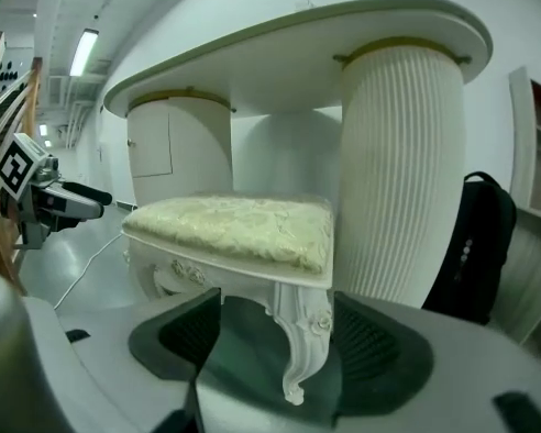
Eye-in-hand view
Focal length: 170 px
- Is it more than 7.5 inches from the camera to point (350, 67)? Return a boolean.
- True
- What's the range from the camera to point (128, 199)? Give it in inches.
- 69.2 inches
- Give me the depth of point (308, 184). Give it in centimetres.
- 72.9 centimetres
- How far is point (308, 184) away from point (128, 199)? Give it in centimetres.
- 224.6 centimetres
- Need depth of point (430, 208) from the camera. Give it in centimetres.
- 20.5 centimetres
